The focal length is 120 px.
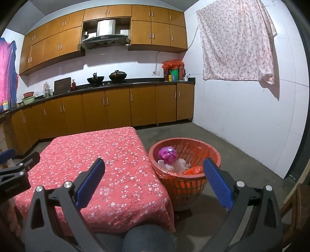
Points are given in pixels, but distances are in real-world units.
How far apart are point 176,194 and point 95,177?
362mm

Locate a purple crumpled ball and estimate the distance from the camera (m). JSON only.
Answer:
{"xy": [167, 153], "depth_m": 0.442}

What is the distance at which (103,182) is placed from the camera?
29.3 cm

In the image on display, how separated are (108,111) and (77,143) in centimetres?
129.3

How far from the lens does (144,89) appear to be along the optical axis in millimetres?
1786

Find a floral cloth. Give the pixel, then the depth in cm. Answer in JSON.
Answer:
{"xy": [234, 43], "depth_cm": 95.0}

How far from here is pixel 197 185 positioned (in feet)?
1.106

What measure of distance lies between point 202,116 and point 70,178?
2.007 meters

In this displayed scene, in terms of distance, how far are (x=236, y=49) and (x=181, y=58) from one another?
56.21 inches

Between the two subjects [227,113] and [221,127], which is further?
[221,127]

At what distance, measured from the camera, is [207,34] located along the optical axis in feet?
4.315

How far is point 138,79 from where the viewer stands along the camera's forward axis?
221.1cm

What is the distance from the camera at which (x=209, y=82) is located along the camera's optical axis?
1.618 meters

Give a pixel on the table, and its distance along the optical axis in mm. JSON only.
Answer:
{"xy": [93, 155], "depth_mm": 424}

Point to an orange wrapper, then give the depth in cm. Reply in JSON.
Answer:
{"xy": [193, 170], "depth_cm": 42.1}

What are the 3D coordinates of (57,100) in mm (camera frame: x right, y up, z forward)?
(-1529, 414, 1383)

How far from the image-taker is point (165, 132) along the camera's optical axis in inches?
73.10

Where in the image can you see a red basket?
(212,155)

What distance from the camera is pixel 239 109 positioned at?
1174 mm

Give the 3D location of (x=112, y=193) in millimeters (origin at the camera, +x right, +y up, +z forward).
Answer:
(-109, -173, 257)

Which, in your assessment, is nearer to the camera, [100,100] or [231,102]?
[231,102]

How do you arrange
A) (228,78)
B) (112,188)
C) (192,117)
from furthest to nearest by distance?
(192,117), (228,78), (112,188)
